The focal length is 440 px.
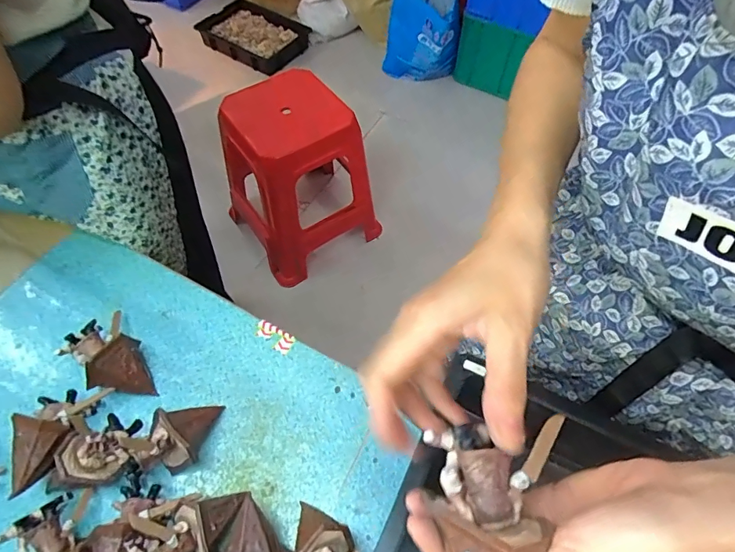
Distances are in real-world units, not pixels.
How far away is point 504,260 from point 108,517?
446mm

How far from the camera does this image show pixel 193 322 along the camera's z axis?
0.53 meters

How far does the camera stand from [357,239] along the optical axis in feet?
4.64

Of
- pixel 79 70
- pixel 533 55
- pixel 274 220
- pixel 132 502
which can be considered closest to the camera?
pixel 533 55

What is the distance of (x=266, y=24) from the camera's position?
5.950 feet

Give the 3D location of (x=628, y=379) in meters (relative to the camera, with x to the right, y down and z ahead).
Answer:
(0.230, 0.092, 0.390)

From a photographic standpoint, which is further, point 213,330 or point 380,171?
point 380,171

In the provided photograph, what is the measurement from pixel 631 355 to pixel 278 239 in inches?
38.71

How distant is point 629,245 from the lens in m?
0.27

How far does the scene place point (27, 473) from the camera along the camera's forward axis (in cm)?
40.0

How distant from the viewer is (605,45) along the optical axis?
229 millimetres

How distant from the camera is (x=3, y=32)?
39.2cm

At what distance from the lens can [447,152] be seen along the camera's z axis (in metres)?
1.71

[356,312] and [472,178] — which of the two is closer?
[356,312]

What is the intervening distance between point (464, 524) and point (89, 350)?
1.408ft

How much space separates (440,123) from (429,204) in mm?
325

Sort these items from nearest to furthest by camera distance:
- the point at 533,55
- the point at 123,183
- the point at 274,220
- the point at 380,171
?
the point at 533,55
the point at 123,183
the point at 274,220
the point at 380,171

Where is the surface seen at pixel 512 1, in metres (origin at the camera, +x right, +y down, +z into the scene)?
(0.503, -0.948, 1.531)

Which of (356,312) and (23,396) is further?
(356,312)

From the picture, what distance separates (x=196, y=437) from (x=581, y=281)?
15.50 inches

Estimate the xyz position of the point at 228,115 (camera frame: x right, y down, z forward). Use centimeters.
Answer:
(-34.0, -39.2, 108.2)

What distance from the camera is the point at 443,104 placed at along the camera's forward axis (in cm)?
172.4

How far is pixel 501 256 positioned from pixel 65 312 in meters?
0.53
